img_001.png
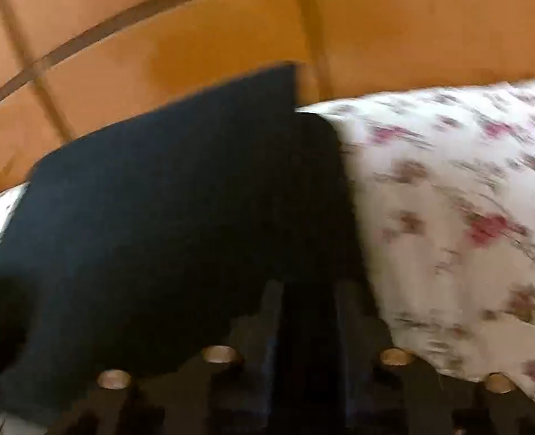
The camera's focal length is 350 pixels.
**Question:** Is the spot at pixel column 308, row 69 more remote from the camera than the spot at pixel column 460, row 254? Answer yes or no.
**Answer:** Yes

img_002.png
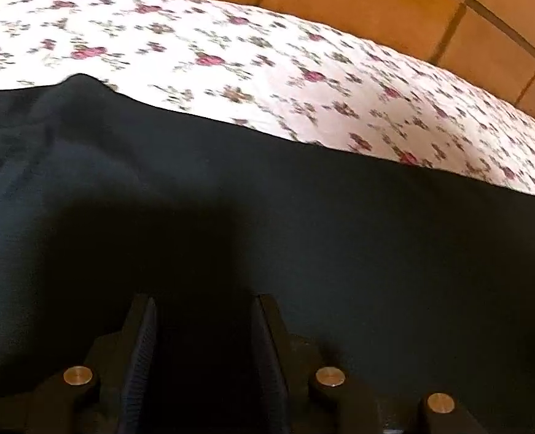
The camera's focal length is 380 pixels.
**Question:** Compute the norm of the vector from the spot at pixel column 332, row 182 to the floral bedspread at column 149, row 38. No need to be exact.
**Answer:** 0.21 metres

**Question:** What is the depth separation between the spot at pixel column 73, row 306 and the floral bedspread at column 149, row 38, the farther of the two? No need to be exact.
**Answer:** 0.18 metres

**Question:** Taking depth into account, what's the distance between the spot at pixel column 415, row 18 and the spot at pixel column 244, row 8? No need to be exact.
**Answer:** 0.33 metres

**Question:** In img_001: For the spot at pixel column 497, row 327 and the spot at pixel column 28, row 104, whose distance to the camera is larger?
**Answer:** The spot at pixel column 28, row 104

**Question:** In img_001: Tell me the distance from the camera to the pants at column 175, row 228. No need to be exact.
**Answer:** 0.15 metres

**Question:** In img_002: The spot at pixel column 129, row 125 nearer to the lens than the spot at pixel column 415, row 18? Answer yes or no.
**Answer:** Yes

